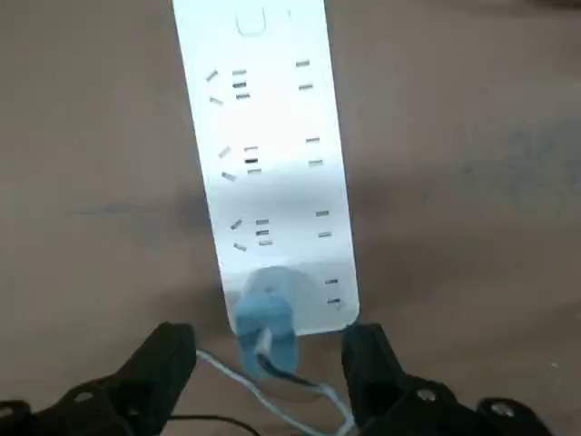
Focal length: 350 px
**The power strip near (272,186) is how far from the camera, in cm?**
20.2 cm

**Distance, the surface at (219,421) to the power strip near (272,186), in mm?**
177 mm

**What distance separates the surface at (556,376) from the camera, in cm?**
25.2 cm

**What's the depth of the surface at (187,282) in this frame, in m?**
0.234 m

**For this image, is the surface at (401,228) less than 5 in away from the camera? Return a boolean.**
false

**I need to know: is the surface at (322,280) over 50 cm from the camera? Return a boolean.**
false

